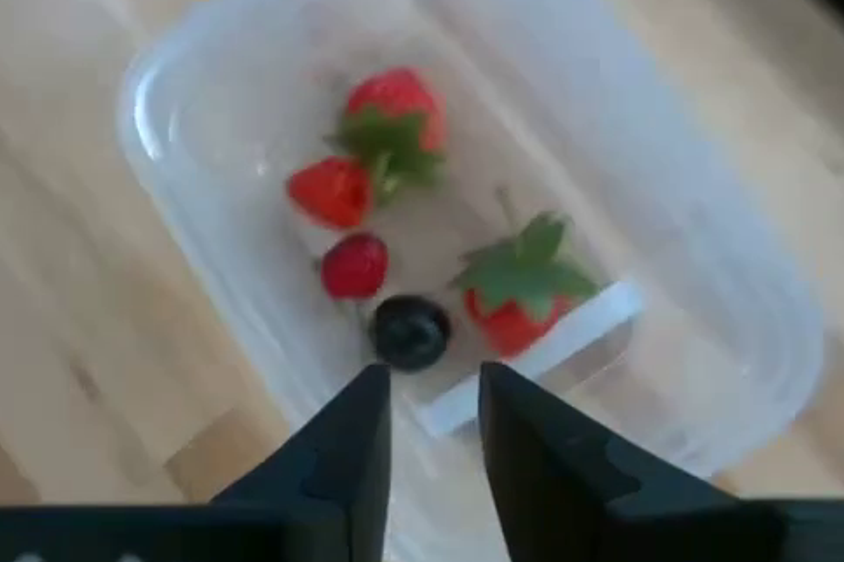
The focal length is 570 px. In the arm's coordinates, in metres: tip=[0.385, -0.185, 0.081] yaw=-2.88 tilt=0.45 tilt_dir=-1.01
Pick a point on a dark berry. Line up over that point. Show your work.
Dark berry: pixel (412, 330)
Going straight down, the gripper lands at: (451, 362)
Offset right in the picture ≈ -0.013 m
Offset up in the picture ≈ 0.011 m
Picture right, in the arm's axes = (cos(yaw), sin(yaw)) = (cos(-2.88), sin(-2.88)) = (-0.966, -0.259)
Picture up, in the arm's axes = (-sin(yaw), cos(yaw)) = (0.259, -0.966)
Move = offset right * picture right + offset up * picture up = -0.013 * (-0.966, -0.259) + 0.011 * (0.259, -0.966) = (0.015, -0.007) m
Goal = tip + move = (0.385, -0.185) + (0.015, -0.007) = (0.400, -0.192) m
Distance to move = sqrt(0.015^2 + (-0.007)^2) = 0.017 m
Lined up already (within 0.02 m)? 0.017 < 0.02, so yes
